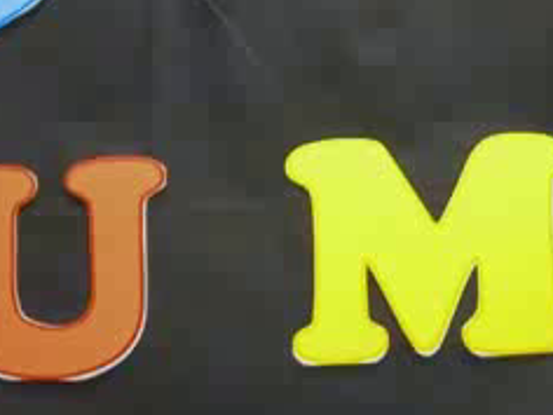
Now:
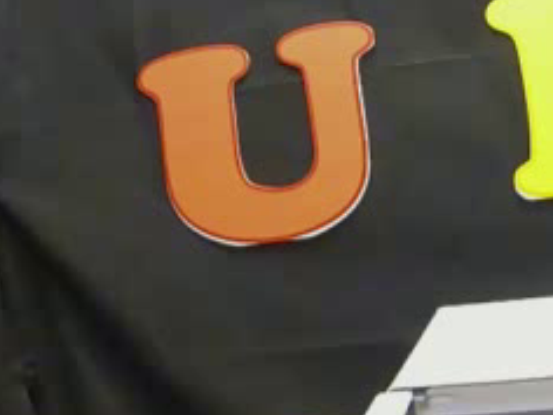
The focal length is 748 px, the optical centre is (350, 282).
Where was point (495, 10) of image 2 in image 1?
[295, 160]
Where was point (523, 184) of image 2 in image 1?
[301, 348]
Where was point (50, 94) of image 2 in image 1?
out of view
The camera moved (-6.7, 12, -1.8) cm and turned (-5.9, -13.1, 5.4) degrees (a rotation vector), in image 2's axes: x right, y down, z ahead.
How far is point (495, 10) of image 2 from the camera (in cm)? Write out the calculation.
Match in image 1: (295, 160)
Lens distortion: too large to triangulate
Depth by eye: about 82.9 cm
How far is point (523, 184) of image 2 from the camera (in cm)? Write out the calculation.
Match in image 1: (301, 348)
Lens distortion: too large to triangulate
Depth by eye: about 84.4 cm
